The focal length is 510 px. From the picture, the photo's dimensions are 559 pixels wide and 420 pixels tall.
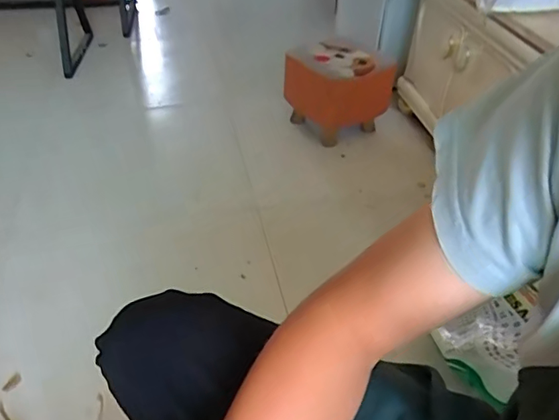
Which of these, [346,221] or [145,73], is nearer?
[346,221]

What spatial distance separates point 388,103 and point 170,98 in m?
0.84

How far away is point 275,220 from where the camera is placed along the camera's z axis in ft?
4.38

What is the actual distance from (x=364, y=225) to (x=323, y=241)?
0.447 feet

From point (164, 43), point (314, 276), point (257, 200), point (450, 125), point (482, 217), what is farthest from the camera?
point (164, 43)

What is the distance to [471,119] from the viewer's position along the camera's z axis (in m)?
0.34

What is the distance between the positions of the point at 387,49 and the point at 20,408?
4.251ft

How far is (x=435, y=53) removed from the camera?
137.6cm

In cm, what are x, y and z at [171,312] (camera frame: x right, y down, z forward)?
(-9.5, 9.0, 44.7)

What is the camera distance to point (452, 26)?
1.35 m

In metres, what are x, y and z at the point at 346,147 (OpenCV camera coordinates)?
(0.193, -0.178, 1.459)

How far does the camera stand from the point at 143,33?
7.017ft

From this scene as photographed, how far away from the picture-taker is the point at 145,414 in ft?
1.49

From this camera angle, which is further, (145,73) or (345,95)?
(145,73)

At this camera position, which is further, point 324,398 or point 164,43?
point 164,43

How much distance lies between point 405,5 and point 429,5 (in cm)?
18.6

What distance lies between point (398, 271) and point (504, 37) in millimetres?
906

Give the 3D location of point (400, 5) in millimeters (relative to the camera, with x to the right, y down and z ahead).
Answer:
(362, -611, 1524)

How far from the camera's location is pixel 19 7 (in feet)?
7.25

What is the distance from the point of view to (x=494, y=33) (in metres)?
1.05

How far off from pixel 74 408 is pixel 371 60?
1.11 meters

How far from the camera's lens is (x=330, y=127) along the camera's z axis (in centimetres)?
141.1

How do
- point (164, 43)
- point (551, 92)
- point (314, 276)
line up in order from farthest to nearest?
1. point (164, 43)
2. point (314, 276)
3. point (551, 92)
